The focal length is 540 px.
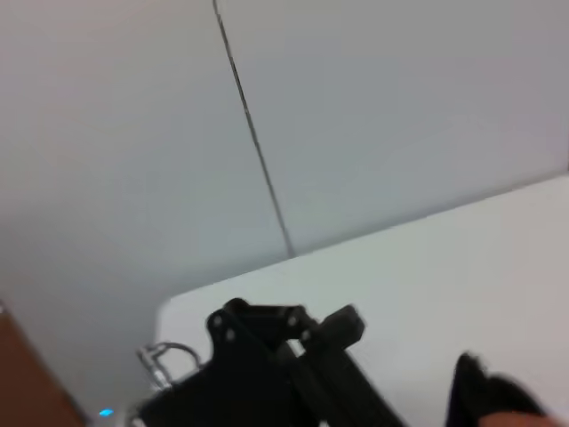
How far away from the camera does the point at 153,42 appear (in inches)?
22.95

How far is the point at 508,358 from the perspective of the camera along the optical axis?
489mm

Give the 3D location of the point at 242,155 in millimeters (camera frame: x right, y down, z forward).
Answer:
(-60, -73, 659)

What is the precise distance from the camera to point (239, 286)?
2.264ft

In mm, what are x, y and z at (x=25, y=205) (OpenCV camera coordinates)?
(-322, -11, 659)

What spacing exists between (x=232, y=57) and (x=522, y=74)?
35.0 cm

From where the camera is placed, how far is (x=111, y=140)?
0.63 m

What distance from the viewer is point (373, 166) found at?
69.1 centimetres

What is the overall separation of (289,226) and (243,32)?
0.25 m

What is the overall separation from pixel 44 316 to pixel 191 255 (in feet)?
0.73

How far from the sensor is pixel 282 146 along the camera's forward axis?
66.1 cm

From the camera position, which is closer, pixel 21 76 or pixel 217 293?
pixel 21 76

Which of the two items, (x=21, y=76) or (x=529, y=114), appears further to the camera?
(x=529, y=114)

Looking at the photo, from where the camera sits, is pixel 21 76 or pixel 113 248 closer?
pixel 21 76

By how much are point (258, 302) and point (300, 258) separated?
0.299ft

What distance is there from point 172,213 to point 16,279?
22.6 centimetres

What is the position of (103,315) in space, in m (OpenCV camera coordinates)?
(-0.260, 0.140, 0.754)

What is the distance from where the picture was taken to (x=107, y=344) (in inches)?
30.71

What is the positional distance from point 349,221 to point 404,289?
151 millimetres

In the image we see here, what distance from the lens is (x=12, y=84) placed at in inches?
23.06

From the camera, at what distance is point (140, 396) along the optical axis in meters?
0.84
